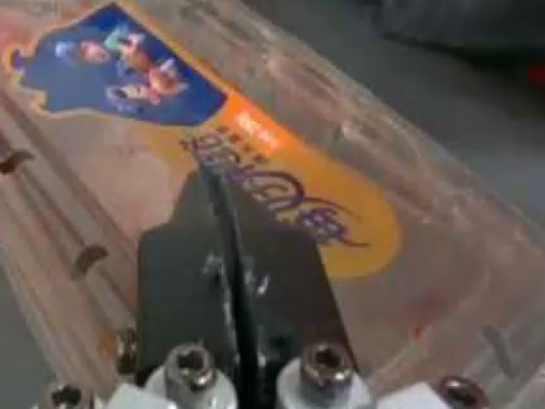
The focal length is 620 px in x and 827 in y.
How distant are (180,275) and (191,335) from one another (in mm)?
13

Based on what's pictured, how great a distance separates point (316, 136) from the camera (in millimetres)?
241

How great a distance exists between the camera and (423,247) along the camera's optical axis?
0.213 metres

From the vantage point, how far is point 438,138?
252 mm

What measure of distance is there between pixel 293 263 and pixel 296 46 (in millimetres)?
169

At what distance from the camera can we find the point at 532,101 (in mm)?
286

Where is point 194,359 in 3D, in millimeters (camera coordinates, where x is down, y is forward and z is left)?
(18, 98, 13)

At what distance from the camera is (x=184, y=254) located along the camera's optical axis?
0.389 ft

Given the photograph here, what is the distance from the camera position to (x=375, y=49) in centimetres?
29.5

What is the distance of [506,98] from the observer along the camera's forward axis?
0.284 metres

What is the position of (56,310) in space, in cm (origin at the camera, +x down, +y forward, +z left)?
(2.1, 15.6, 5.7)

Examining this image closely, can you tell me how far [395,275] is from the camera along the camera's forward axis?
20.1 centimetres

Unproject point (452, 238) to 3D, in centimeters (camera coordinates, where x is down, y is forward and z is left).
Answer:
(0.8, 21.8, -5.7)

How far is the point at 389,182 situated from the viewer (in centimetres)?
22.9
